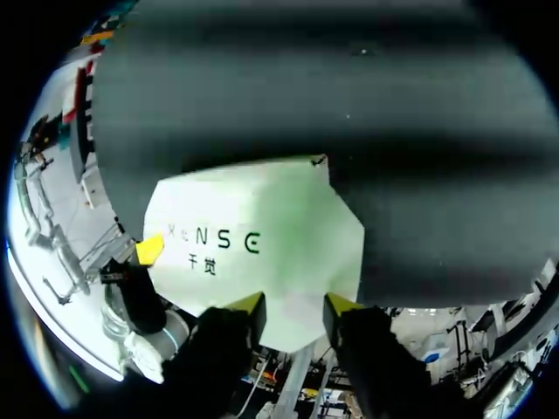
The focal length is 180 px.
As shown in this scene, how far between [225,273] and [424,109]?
0.709ft

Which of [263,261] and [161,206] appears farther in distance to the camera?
[161,206]

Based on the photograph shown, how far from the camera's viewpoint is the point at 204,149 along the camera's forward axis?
0.592 feet

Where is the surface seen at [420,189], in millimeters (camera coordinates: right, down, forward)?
(114, -29, 131)

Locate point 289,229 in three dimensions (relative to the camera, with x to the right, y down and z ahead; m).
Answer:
(-0.001, 0.004, 0.130)

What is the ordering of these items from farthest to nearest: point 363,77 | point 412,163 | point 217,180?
point 217,180, point 412,163, point 363,77

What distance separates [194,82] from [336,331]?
256 millimetres

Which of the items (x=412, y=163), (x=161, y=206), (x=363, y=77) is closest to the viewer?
(x=363, y=77)

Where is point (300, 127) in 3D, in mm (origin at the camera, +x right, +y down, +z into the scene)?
(7, -81, 139)

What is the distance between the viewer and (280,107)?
135 mm

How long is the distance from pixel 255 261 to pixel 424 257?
0.178 metres

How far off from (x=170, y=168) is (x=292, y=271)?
22.4 centimetres

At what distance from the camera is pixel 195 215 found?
16.2cm

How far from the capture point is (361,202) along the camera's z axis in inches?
6.22

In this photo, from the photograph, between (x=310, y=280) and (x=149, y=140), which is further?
(x=149, y=140)

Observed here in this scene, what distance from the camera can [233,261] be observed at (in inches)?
5.68

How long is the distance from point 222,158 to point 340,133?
124mm

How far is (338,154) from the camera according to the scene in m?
0.142

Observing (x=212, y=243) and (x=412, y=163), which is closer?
(x=412, y=163)

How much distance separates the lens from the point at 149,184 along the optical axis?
0.830ft

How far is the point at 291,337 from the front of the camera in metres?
0.130

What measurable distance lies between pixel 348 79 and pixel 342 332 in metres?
0.167

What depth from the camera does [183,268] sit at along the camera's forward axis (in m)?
0.166
